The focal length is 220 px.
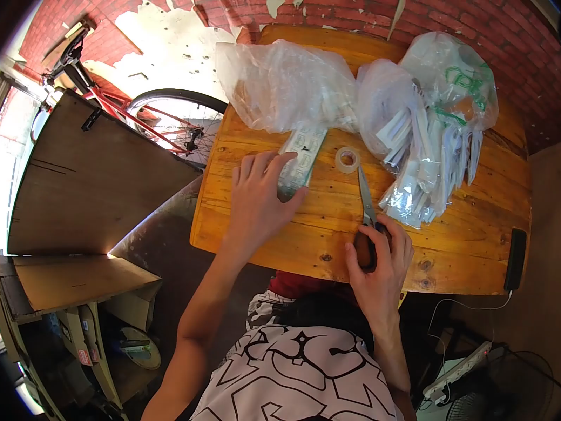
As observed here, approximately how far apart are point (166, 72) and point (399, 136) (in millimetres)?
950

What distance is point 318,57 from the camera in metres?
0.284

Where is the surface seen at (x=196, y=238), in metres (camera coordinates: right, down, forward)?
(-0.161, 0.053, 0.391)

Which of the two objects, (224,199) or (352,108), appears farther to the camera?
(224,199)

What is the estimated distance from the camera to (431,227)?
1.100 feet

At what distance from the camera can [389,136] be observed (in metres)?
0.305

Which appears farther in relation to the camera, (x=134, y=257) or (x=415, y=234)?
(x=134, y=257)

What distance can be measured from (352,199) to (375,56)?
0.362m

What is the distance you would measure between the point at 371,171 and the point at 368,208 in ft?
0.237

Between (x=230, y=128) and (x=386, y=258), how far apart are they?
36.6 cm

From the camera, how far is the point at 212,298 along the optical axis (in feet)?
1.042

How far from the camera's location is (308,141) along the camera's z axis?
373 millimetres

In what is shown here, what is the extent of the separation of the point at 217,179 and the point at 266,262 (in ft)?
0.587

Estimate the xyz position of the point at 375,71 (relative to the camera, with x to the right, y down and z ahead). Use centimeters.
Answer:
(15.0, -22.7, 27.1)

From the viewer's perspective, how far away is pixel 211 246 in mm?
388

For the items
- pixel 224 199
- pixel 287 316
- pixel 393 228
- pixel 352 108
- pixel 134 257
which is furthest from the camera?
pixel 134 257

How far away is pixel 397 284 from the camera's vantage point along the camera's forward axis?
0.876 feet

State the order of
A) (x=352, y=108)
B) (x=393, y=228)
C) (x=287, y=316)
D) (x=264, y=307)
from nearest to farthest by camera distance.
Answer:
(x=393, y=228) < (x=352, y=108) < (x=287, y=316) < (x=264, y=307)

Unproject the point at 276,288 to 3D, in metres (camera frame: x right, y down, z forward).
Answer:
(-0.011, 0.190, 0.504)

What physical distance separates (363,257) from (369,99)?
10.43 inches

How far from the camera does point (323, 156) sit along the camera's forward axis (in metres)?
0.377

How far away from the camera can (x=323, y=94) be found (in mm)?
361

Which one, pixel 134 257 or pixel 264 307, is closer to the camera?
pixel 264 307
